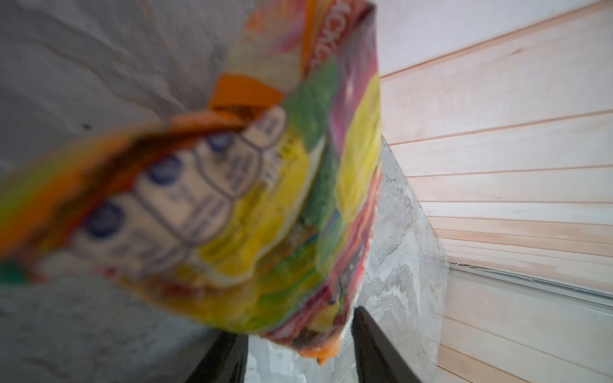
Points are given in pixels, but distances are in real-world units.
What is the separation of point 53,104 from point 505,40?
187mm

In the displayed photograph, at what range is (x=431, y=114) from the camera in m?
0.17

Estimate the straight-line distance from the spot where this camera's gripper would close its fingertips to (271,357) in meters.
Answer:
0.03

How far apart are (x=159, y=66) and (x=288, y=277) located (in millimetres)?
71

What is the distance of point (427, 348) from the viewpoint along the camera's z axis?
443mm

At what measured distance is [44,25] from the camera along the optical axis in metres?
0.05

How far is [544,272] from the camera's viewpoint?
482 millimetres

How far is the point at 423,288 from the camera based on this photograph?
0.38 metres

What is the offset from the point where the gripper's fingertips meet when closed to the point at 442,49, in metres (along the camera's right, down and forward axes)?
(0.083, -0.131, 0.030)

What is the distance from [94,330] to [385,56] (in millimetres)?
181

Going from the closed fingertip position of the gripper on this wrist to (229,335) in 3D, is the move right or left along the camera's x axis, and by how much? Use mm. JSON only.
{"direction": "left", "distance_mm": 25}

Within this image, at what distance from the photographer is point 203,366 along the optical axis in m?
0.06

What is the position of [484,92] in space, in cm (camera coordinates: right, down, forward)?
(12.2, -6.5, 14.2)

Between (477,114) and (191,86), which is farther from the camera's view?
(477,114)

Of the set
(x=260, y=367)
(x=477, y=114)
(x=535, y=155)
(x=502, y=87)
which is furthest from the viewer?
(x=535, y=155)

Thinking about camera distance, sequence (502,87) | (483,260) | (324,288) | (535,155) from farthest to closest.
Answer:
1. (483,260)
2. (535,155)
3. (502,87)
4. (324,288)

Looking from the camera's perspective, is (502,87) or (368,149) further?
(502,87)

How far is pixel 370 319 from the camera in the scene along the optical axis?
8.3 centimetres

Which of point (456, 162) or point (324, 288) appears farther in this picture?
point (456, 162)

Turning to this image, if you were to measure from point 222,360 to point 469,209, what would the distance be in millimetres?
357

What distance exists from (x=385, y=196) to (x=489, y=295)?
0.64 metres

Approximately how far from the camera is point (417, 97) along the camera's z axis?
158 mm

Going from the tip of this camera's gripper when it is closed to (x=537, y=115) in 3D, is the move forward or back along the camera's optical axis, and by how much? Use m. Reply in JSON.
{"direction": "forward", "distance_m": 0.053}

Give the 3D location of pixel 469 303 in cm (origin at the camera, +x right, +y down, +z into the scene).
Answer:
(49.1, 28.6, 62.4)

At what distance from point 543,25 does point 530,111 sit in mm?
61

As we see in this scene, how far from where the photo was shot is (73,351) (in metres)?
0.06

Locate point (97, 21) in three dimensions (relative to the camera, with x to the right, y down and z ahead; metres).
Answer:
(-0.054, -0.044, 0.057)
